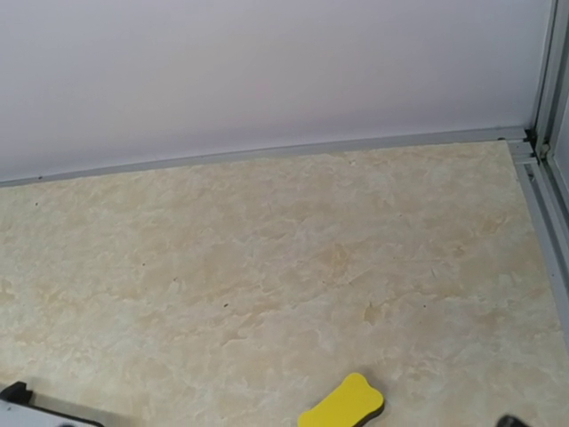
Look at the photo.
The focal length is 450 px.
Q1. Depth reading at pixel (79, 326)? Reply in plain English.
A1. 48.6 cm, roughly.

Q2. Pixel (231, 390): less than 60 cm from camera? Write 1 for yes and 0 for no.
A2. 1

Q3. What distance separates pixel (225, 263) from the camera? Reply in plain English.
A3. Approximately 50.4 cm.

